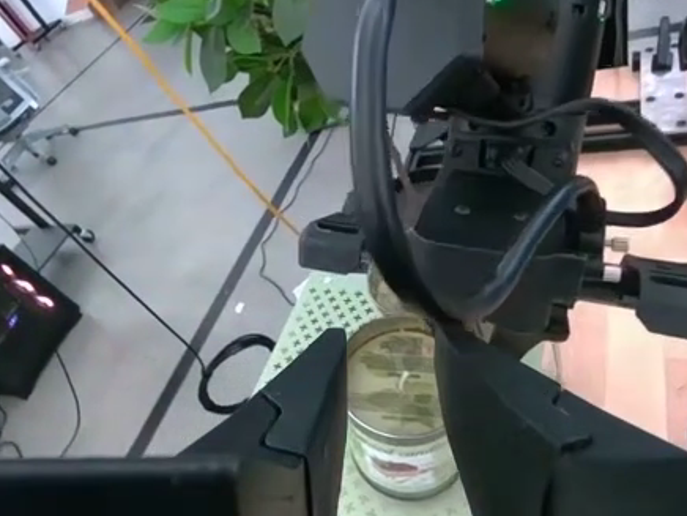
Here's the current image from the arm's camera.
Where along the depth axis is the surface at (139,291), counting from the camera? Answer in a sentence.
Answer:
It's about 7.7ft away.
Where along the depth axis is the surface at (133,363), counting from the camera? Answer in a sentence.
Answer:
It's about 6.7ft away.
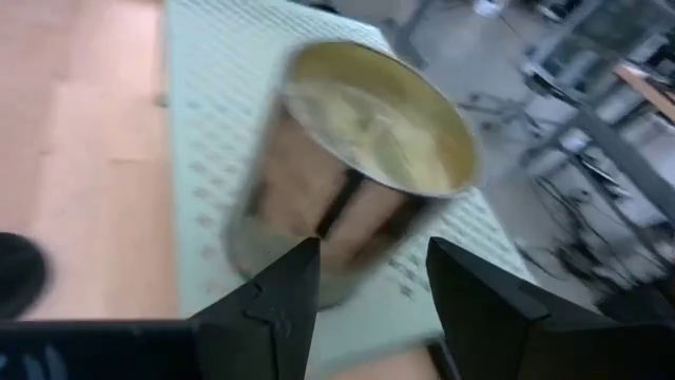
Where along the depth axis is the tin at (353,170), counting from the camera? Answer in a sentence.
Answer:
It's about 0.3ft away.
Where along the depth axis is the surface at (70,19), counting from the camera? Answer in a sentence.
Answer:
It's about 1.2ft away.
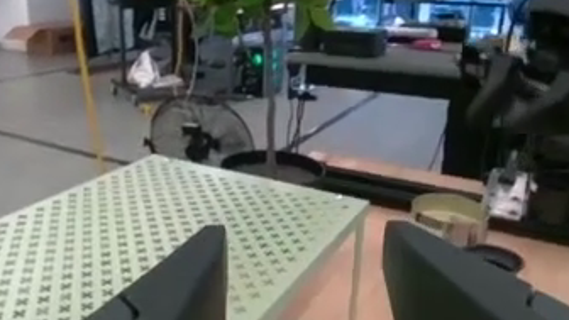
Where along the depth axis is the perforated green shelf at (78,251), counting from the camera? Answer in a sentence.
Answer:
It's about 1.1ft away.
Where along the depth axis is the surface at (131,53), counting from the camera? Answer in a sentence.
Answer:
It's about 18.2ft away.
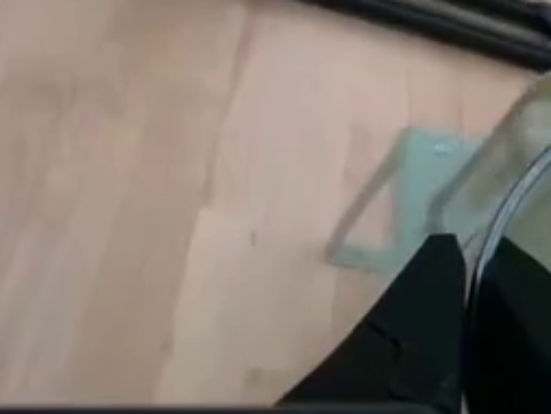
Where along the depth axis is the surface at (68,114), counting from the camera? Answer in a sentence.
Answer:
It's about 1.5ft away.
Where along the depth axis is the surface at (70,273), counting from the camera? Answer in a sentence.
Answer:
It's about 1.4ft away.
